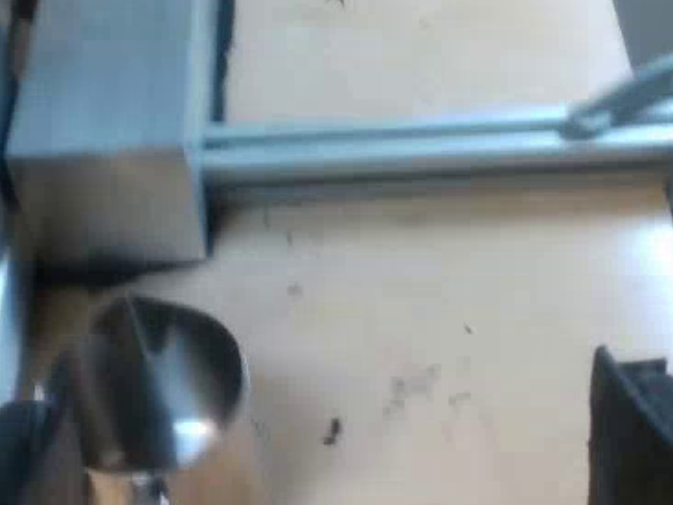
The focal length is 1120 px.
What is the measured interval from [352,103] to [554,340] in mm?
184

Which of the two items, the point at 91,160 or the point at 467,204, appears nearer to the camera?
the point at 91,160

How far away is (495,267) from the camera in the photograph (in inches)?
20.75

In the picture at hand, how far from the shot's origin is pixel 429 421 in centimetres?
47.5

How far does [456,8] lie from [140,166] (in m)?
0.25

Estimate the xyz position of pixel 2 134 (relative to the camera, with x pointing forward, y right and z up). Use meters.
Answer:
(0.499, -0.149, 0.053)

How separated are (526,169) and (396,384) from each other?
0.14 m

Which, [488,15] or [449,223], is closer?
[449,223]

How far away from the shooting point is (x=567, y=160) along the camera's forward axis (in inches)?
21.39

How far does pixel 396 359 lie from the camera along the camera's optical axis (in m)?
0.50

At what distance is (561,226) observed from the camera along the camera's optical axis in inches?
21.32

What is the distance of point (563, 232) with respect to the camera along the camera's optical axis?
539 millimetres

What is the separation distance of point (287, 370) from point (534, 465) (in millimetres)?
113

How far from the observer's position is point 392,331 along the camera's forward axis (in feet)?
1.66

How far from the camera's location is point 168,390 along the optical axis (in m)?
0.43

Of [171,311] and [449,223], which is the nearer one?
[171,311]

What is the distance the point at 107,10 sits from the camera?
1.775 feet

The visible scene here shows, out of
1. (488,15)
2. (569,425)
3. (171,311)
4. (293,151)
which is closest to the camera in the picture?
(171,311)

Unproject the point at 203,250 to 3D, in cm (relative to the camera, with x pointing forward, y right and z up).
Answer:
(53.2, -6.3, 0.1)

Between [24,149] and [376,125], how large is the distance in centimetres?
17.1

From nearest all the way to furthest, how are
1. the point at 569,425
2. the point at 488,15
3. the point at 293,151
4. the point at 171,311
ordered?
the point at 171,311, the point at 569,425, the point at 293,151, the point at 488,15

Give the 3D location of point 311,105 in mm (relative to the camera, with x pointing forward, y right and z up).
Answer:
(608, -13, 80)

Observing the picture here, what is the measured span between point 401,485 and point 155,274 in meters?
0.16
